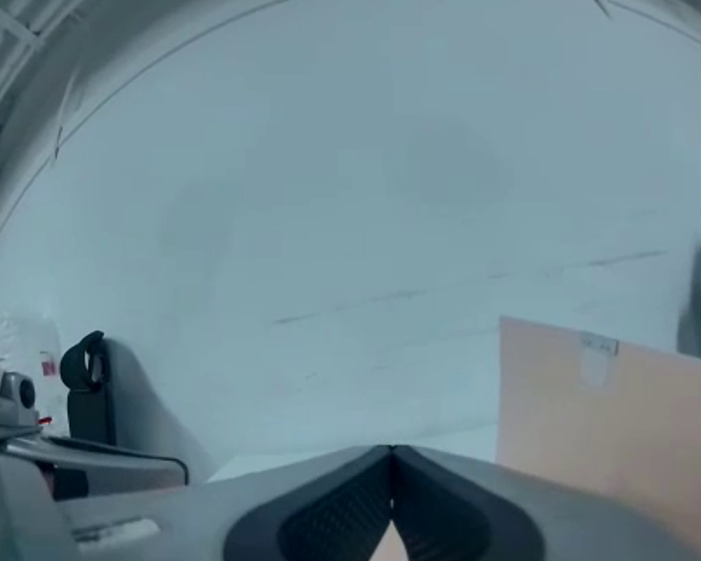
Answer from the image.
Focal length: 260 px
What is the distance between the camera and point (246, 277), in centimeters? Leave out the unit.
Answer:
59.4
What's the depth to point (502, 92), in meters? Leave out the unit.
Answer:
0.513
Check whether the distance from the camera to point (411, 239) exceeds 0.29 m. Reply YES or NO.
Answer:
YES
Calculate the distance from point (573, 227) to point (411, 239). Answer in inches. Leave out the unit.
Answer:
14.8
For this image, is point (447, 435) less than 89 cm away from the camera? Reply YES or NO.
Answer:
YES
